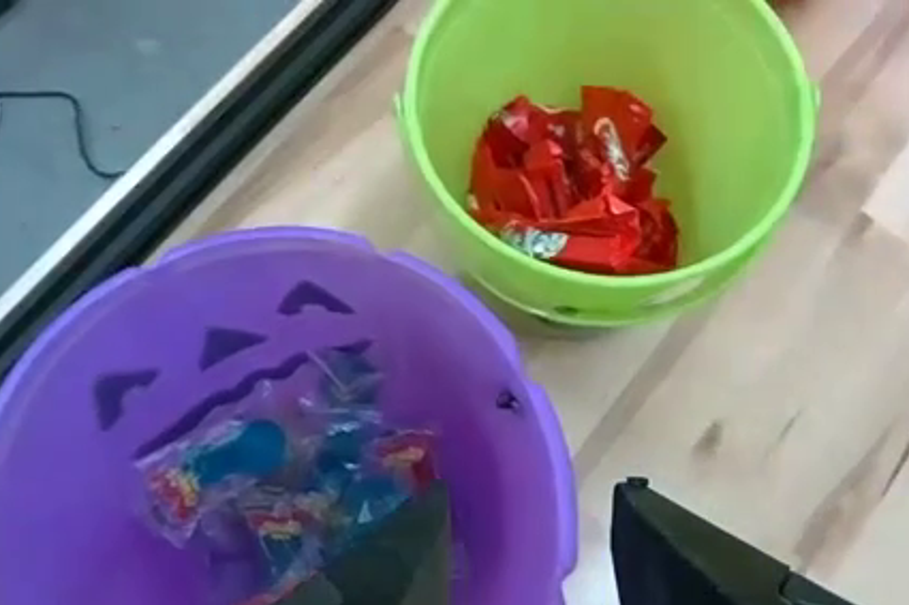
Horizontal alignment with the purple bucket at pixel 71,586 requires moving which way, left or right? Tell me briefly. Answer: Hmm, left.
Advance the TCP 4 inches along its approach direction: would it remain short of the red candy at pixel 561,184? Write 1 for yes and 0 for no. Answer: 1
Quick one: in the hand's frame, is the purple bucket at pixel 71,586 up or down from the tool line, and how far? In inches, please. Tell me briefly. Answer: Offset is 3.3 inches down.
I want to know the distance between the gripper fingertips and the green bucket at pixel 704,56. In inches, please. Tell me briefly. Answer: That's about 10.1 inches.
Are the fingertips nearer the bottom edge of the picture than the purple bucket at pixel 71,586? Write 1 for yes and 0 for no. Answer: 0.
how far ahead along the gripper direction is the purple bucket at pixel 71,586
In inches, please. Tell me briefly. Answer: Approx. 3.8 inches.
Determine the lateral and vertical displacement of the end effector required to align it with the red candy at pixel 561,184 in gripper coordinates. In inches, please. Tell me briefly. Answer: The gripper should go 1.1 inches right and 1.5 inches up.
